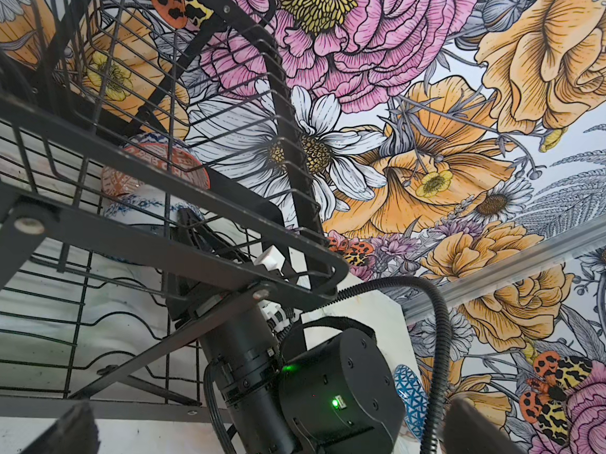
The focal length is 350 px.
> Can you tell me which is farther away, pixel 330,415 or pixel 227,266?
pixel 330,415
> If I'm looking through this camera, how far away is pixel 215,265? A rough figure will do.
~6in
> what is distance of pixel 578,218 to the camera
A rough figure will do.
~30in
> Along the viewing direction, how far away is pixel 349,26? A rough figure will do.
~17in
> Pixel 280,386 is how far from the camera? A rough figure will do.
~10in
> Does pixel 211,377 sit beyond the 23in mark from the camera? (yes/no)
no
